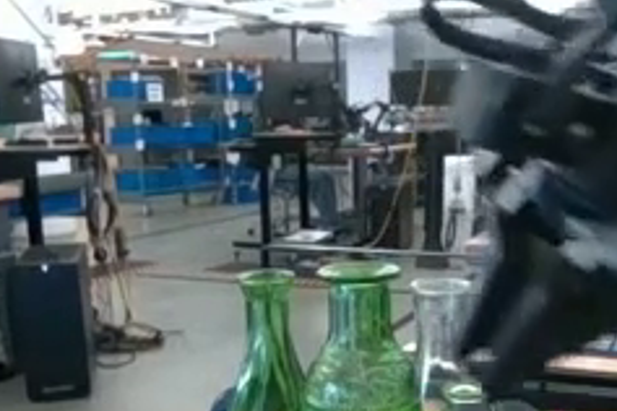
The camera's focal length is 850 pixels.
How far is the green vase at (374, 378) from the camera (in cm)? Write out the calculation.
Physical size: about 6.5 cm
Edges: (308, 378), (415, 378)
Size in pixels = 415 - 308 = 107 px
Distance = focal length * physical size / size in pixels = 850 * 6.5 / 107 = 51.6 cm
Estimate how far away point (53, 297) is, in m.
3.531
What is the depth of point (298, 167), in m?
5.187
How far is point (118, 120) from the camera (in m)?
5.262
